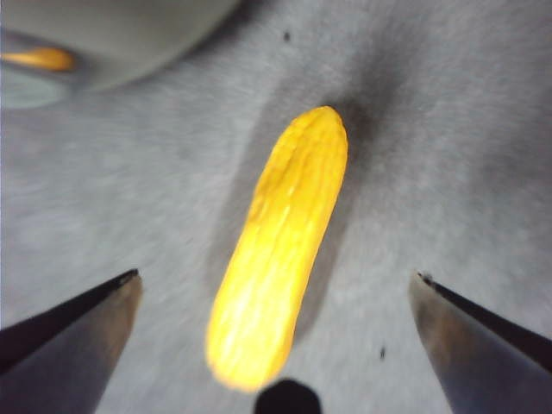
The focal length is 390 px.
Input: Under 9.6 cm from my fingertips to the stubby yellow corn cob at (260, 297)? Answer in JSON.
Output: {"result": true}
